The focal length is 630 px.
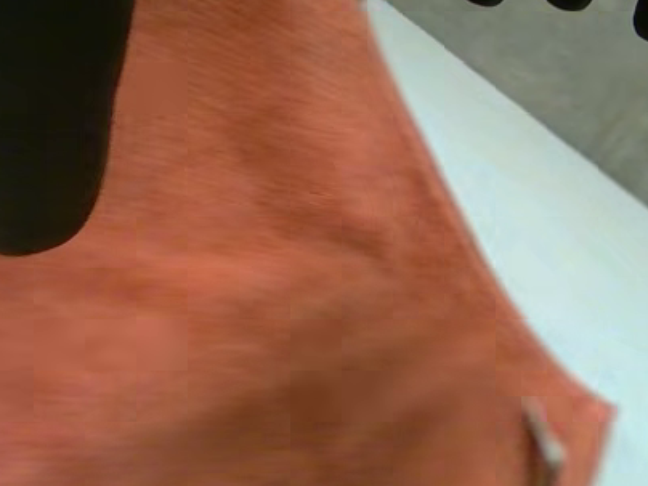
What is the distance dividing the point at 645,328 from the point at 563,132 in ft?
0.971

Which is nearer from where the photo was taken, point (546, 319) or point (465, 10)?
point (546, 319)

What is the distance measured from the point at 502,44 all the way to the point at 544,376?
1.560 ft

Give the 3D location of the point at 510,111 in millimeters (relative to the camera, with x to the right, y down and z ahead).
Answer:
(203, -143, 663)

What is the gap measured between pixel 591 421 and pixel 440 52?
20.19 inches

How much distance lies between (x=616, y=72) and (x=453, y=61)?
0.620 ft

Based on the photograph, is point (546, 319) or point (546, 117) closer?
point (546, 319)

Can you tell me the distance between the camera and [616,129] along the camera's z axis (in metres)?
0.620

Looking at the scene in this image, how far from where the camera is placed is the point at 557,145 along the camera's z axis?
0.641 m

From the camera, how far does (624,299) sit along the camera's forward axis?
0.451 m

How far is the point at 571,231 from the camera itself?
19.90 inches

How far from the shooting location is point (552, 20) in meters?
0.645

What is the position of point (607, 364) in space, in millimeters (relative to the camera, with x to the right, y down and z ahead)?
(172, 74, 376)

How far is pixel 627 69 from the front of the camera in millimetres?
598

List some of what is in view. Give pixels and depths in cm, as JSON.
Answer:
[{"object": "small label", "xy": [541, 456], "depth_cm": 29.0}]

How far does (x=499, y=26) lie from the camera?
0.690 metres

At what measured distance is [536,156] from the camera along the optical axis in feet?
1.953
